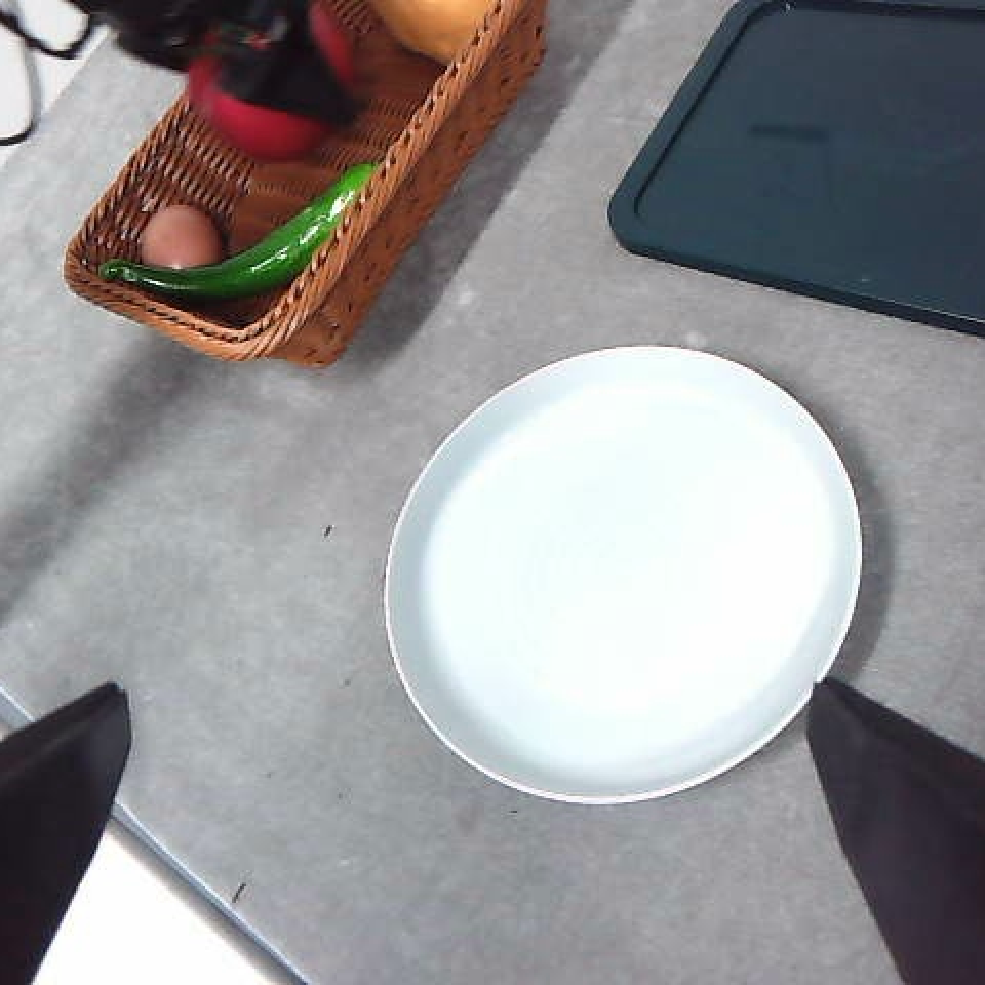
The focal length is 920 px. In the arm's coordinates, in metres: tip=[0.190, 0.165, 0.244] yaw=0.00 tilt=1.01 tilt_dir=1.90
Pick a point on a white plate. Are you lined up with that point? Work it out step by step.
White plate: at (626, 565)
Where the gripper would land if it went straight down: (786, 925)
Gap right in the image ≈ -0.036 m
Gap up in the image ≈ 0.128 m
Image right, in the arm's axes = (cos(yaw), sin(yaw)) = (cos(0.00), sin(0.00)) = (1.000, 0.000)
Image up, in the arm's axes = (-sin(yaw), cos(yaw)) = (0.000, 1.000)
Move = gap right × image right + gap up × image up = -0.036 × (1.000, 0.000) + 0.128 × (0.000, 1.000) = (-0.036, 0.128) m
Goal = tip + move = (0.190, 0.165) + (-0.036, 0.128) = (0.154, 0.293) m
Length of the move = √((-0.036)² + 0.128²) = 0.133 m
Lined up (within 0.02 m)? 0.133 ≥ 0.02, so no
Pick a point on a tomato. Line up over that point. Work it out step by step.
Tomato: at (263, 128)
Where the gripper would land if it went straight down: (786, 925)
Gap right in the image ≈ -0.184 m
Gap up in the image ≈ 0.378 m
Image right, in the arm's axes = (cos(yaw), sin(yaw)) = (cos(0.00), sin(0.00)) = (1.000, 0.000)
Image up, in the arm's axes = (-sin(yaw), cos(yaw)) = (0.000, 1.000)
Move = gap right × image right + gap up × image up = -0.184 × (1.000, 0.000) + 0.378 × (0.000, 1.000) = (-0.184, 0.378) m
Goal = tip + move = (0.190, 0.165) + (-0.184, 0.378) = (0.006, 0.543) m
Length of the move = √((-0.184)² + 0.378²) = 0.420 m
Lined up before moving (within 0.02 m)? 0.420 ≥ 0.02, so no
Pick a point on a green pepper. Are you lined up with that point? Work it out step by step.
Green pepper: at (257, 255)
Where the gripper would land if it went straight down: (786, 925)
Gap right in the image ≈ -0.209 m
Gap up in the image ≈ 0.331 m
Image right, in the arm's axes = (cos(yaw), sin(yaw)) = (cos(0.00), sin(0.00)) = (1.000, 0.000)
Image up, in the arm's axes = (-sin(yaw), cos(yaw)) = (0.000, 1.000)
Move = gap right × image right + gap up × image up = -0.209 × (1.000, 0.000) + 0.331 × (0.000, 1.000) = (-0.209, 0.331) m
Goal = tip + move = (0.190, 0.165) + (-0.209, 0.331) = (-0.019, 0.496) m
Length of the move = √((-0.209)² + 0.331²) = 0.391 m
Lined up (within 0.02 m)? 0.391 ≥ 0.02, so no
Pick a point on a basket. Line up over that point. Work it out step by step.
Basket: at (310, 308)
Where the gripper would land if it went straight down: (786, 925)
Gap right in the image ≈ -0.156 m
Gap up in the image ≈ 0.258 m
Image right, in the arm's axes = (cos(yaw), sin(yaw)) = (cos(0.00), sin(0.00)) = (1.000, 0.000)
Image up, in the arm's axes = (-sin(yaw), cos(yaw)) = (0.000, 1.000)
Move = gap right × image right + gap up × image up = -0.156 × (1.000, 0.000) + 0.258 × (0.000, 1.000) = (-0.156, 0.258) m
Goal = tip + move = (0.190, 0.165) + (-0.156, 0.258) = (0.034, 0.423) m
Length of the move = √((-0.156)² + 0.258²) = 0.301 m
Lined up before moving (within 0.02 m)? 0.301 ≥ 0.02, so no
